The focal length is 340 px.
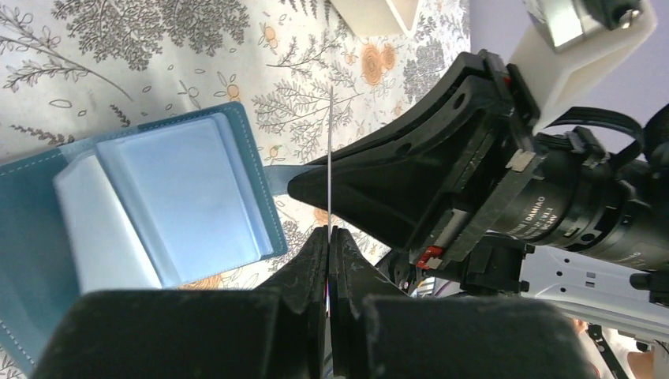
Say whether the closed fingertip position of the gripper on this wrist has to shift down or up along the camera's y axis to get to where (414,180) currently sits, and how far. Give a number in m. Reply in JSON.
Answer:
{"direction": "up", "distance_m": 0.025}

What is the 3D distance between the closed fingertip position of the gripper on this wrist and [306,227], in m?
0.174

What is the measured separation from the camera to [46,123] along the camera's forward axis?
6.46 inches

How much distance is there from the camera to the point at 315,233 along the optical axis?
129 millimetres

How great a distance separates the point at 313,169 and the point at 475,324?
0.168 m

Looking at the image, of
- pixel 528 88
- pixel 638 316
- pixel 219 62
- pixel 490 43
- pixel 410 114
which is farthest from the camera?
pixel 490 43

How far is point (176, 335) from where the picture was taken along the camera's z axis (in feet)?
0.099

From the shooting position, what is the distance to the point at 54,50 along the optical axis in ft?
0.538

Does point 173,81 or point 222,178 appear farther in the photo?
point 173,81

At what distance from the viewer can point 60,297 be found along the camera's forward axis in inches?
5.89

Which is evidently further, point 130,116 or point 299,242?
point 299,242

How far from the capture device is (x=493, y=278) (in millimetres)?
430

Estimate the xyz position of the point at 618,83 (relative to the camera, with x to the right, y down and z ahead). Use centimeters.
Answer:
(46.8, -18.2, 55.6)

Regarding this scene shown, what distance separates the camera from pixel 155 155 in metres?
0.173

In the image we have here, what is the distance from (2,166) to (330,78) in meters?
0.254

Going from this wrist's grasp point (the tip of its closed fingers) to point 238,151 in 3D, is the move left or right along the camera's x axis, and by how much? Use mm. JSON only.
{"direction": "left", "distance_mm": 51}

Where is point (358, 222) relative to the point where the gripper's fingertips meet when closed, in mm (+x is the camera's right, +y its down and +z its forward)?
(15, -2, 51)

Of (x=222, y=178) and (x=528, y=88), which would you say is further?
(x=222, y=178)

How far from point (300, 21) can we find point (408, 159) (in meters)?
0.198

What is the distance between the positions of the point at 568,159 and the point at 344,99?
9.18 inches

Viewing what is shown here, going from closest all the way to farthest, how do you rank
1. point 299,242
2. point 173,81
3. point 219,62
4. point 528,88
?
point 528,88 < point 173,81 < point 219,62 < point 299,242

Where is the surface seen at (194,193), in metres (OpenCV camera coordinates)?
(-0.078, 0.000, 0.186)

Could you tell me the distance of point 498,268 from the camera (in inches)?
16.93

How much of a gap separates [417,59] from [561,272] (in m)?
0.329

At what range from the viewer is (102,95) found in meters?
0.181

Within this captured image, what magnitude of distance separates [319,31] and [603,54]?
24.8 centimetres

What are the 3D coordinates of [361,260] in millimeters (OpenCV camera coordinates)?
(8, 20, 101)
